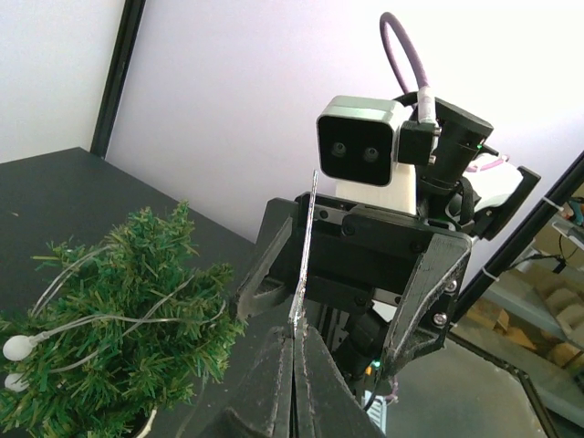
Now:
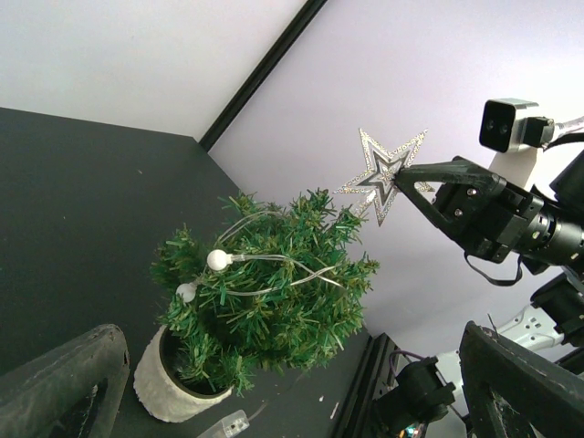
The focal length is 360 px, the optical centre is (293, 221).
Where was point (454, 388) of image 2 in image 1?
hidden
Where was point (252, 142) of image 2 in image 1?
[145, 131]
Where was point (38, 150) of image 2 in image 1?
out of view
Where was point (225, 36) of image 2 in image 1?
[53, 27]
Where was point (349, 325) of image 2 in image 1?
[218, 340]
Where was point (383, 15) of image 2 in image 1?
out of view
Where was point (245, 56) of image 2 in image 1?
[93, 41]
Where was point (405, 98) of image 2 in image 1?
[280, 34]
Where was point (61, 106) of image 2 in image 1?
out of view
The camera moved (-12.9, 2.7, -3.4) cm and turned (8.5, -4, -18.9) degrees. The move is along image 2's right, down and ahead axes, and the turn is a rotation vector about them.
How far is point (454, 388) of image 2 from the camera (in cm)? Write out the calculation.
Match in image 1: hidden, so can't triangulate
Depth ≈ 56.8 cm
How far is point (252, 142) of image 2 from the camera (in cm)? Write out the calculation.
Match in image 1: (145, 131)
Lens distortion: small
Corrected for the turn = (145, 131) rotated by (-8.5, 4, 18.9) degrees = (204, 150)
Shift in x = 204 - 252 = -48 px
Pixels from centre = 204 - 293 = -89 px
Depth = (focal length * move right - pixels from centre * move ahead) / shift = (360 * (-12.9) - (-89) * (-3.4)) / (-48) = (-4644 - 302.6) / (-48) = -4946.6 / (-48) = 103.1 cm
